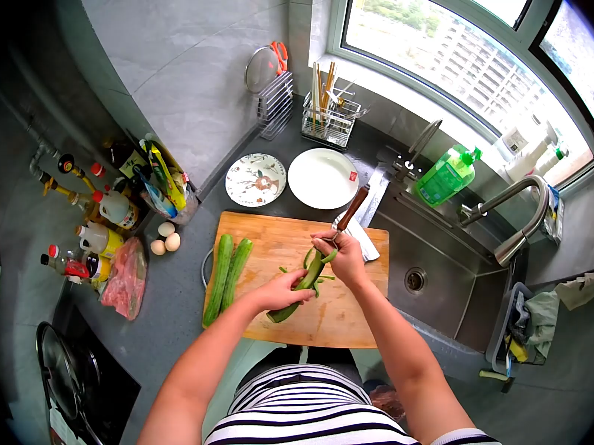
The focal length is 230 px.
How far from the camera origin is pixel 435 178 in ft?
1.902

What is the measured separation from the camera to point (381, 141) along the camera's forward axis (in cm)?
74.3

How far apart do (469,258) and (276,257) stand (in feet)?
2.889

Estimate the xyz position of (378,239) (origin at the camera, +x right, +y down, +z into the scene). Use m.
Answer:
(0.225, 0.046, 0.601)

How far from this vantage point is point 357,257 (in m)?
0.421

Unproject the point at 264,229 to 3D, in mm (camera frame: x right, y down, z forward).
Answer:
(-88, 18, 608)

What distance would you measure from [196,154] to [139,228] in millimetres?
301

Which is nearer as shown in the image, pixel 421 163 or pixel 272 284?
pixel 272 284

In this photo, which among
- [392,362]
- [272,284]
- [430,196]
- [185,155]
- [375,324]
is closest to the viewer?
[392,362]

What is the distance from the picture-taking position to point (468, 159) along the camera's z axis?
0.451 meters

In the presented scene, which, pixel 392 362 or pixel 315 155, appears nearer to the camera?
pixel 392 362

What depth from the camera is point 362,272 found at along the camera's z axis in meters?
0.412

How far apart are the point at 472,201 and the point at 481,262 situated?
378 mm

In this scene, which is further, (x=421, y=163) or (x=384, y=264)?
(x=421, y=163)

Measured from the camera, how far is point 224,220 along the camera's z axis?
61.7 cm

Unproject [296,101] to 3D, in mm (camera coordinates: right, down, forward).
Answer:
(-2, -438, 746)

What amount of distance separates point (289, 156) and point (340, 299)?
48.4cm

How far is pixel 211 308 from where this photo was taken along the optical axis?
19.80 inches

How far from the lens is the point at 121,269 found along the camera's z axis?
53.1 cm

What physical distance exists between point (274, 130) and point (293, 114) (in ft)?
0.310

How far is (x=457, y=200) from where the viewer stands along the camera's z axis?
2.247ft

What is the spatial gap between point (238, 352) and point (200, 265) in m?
0.882

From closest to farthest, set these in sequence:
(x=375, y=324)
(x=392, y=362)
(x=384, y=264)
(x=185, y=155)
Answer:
(x=392, y=362)
(x=375, y=324)
(x=185, y=155)
(x=384, y=264)
